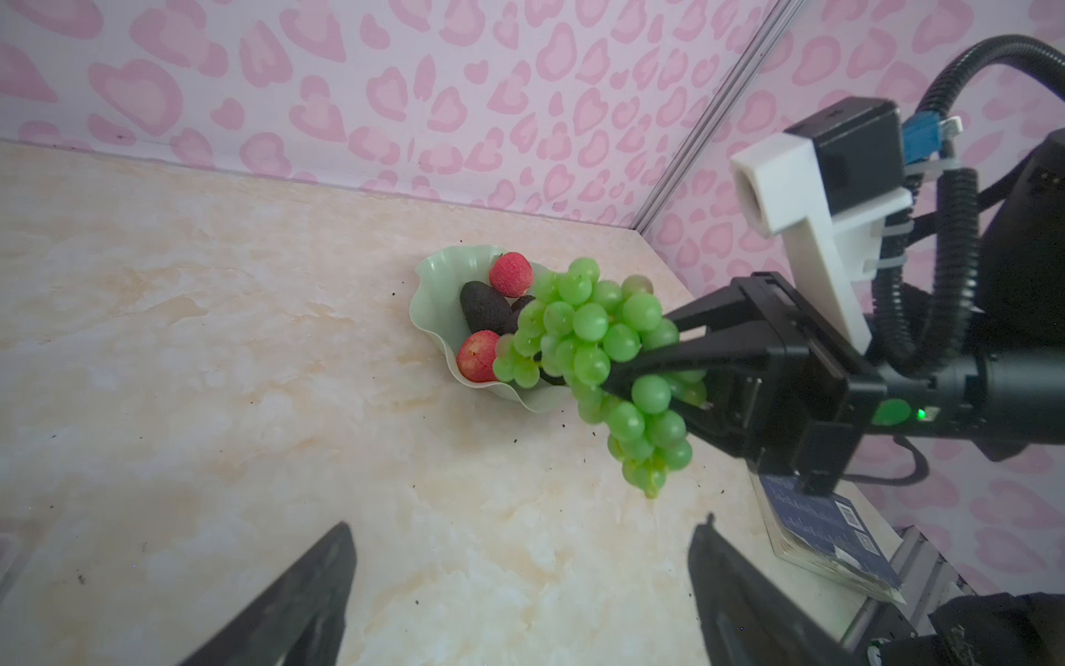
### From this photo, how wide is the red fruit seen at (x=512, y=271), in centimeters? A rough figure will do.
~5 centimeters

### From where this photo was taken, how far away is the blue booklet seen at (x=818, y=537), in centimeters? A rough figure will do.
~46 centimeters

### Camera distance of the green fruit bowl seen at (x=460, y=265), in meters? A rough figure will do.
~0.46 meters

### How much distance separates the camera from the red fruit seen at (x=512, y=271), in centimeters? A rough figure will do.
~45 centimeters

